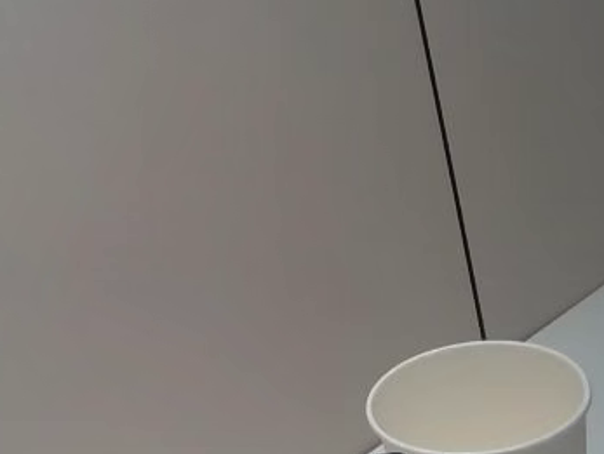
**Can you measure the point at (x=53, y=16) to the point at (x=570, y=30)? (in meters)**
Best guess: 0.401 m.

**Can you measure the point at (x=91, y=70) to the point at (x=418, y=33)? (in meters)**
Best guess: 0.228 m.

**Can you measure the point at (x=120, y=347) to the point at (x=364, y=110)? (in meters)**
Best guess: 0.210 m.

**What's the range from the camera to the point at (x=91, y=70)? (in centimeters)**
Its depth is about 32.9 cm.

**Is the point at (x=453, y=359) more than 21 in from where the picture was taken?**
No.

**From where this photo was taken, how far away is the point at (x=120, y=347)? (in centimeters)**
Close to 34.7 cm.

